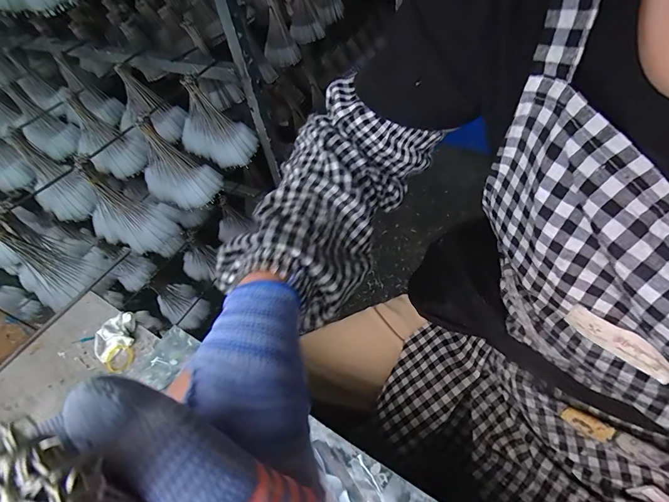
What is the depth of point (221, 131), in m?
0.772
